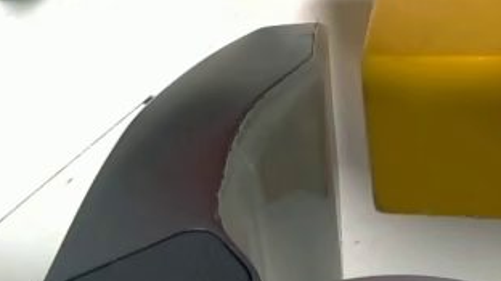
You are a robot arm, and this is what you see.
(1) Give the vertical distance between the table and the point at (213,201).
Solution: 84 mm.
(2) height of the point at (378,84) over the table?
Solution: 41 mm.
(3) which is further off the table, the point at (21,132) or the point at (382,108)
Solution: The point at (382,108).
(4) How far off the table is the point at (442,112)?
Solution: 41 mm.
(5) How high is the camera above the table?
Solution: 138 mm.
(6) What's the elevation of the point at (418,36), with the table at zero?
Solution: 33 mm.
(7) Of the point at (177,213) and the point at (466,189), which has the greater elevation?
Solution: The point at (177,213).
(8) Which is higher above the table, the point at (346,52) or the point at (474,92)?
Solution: The point at (474,92).
